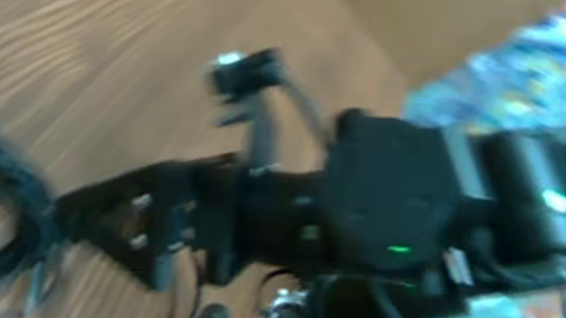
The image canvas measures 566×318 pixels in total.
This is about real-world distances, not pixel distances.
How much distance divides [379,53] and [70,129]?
636mm

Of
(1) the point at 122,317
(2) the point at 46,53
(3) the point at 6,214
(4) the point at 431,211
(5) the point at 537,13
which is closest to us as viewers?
(4) the point at 431,211

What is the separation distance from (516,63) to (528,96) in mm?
66

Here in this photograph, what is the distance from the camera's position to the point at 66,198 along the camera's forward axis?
31.3 centimetres

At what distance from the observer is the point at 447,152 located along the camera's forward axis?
24.9 centimetres

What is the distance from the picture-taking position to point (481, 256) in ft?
0.964

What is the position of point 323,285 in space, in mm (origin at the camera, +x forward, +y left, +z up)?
(497, -35, -109)

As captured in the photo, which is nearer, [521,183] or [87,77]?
[521,183]

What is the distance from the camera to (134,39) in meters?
0.557

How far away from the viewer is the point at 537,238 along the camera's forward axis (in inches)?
11.06

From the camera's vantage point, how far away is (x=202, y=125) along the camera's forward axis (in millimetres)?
576

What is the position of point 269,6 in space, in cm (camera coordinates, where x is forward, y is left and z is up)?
(77.7, 1.9, 21.3)

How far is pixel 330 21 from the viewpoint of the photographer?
892 millimetres

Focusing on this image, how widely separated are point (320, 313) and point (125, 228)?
0.251m

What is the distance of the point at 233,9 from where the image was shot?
708 mm

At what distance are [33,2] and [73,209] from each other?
10.33 inches

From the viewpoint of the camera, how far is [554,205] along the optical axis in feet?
0.935

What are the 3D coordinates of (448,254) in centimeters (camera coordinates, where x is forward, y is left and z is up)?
(30.2, -8.6, -5.0)

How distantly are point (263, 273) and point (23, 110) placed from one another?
0.869 ft

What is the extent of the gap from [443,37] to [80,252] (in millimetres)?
736

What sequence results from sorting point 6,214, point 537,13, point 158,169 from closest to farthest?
point 158,169 → point 6,214 → point 537,13

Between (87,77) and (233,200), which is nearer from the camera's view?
(233,200)

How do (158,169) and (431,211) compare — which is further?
(158,169)
